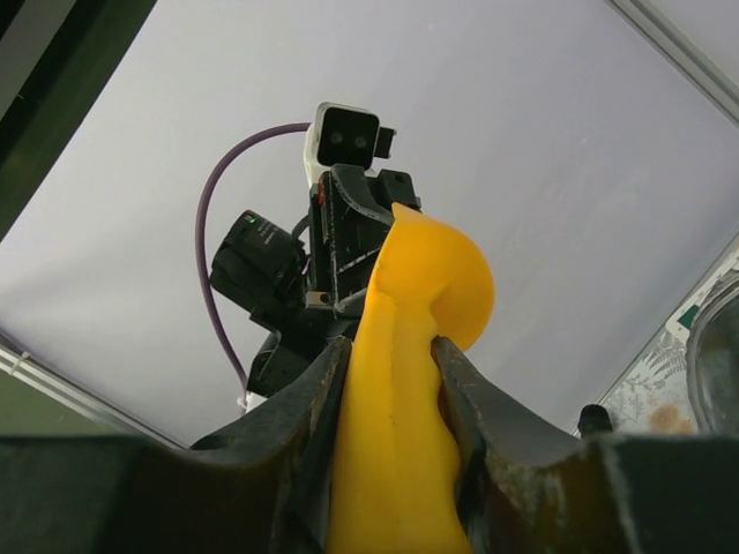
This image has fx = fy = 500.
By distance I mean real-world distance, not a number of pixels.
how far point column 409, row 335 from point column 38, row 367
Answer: approx. 35.9 in
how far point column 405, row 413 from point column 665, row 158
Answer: approx. 34.9 in
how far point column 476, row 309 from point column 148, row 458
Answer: approx. 5.9 in
